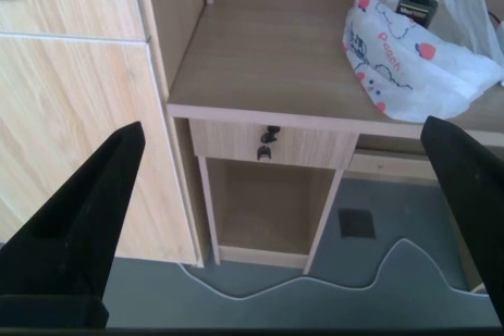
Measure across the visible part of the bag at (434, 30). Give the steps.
Actual span ≈ 22.6 cm
Edges: (349, 59), (487, 13)
Span in pixels = √((487 - 349)² + (59 - 13)²) = 145 px
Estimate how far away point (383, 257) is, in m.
1.036
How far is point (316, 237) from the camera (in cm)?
83.8
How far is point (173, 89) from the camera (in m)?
0.561
